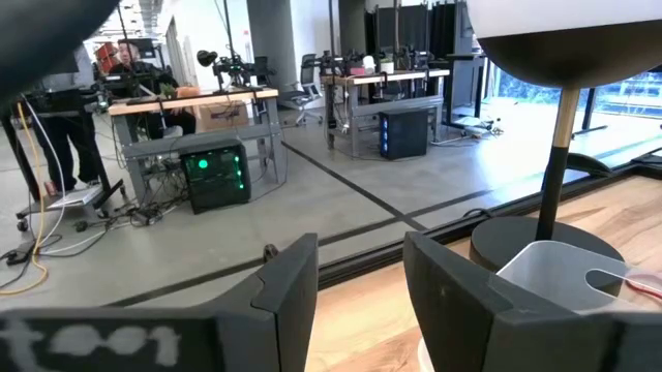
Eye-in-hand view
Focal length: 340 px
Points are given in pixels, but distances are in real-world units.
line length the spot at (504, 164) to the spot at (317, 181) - 1.837 m.
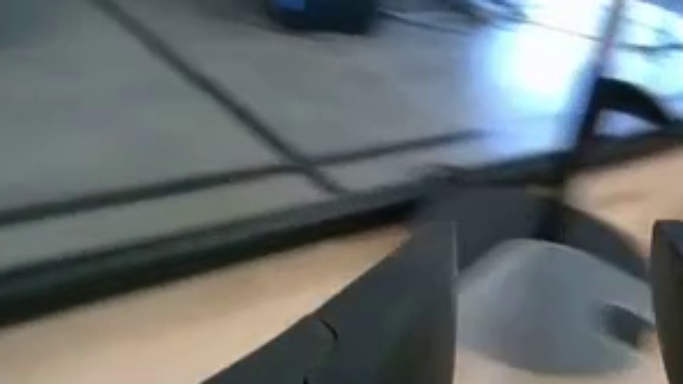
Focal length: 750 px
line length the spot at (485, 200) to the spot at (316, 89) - 2.606 m.
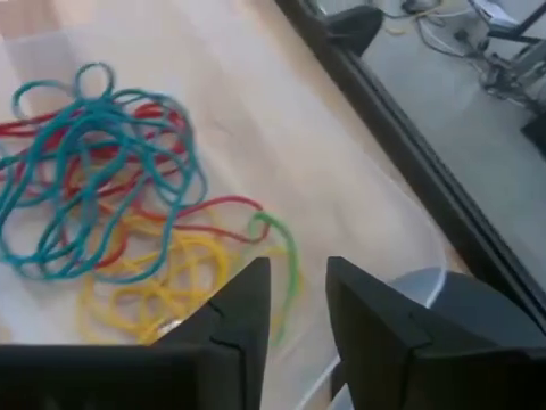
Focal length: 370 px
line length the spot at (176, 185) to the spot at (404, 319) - 0.156 m.
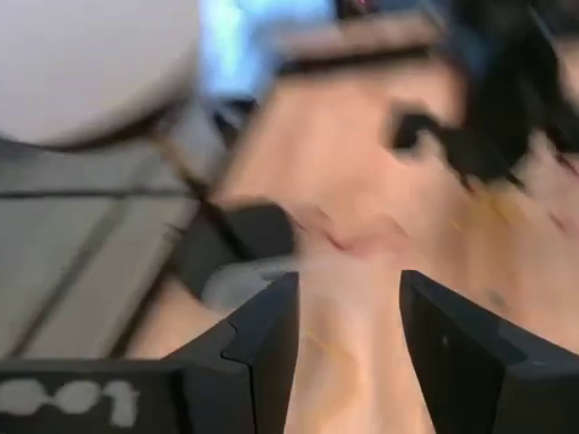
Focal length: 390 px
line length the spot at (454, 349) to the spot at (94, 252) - 2.246 m.
